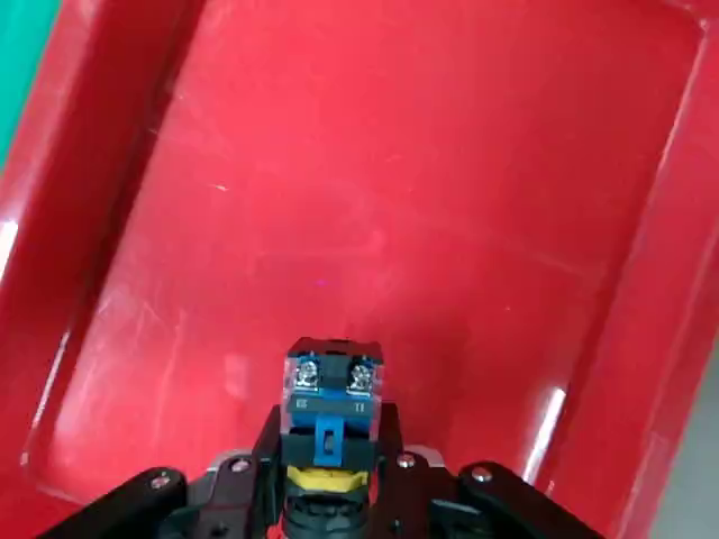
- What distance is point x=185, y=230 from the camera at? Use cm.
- 17.8 centimetres
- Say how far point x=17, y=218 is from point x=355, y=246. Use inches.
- 4.7 inches
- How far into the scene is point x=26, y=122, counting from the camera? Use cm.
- 14.7 centimetres
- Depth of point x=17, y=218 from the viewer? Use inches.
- 5.8 inches
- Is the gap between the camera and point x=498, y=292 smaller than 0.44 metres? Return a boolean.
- true
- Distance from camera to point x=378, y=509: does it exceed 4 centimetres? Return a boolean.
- true
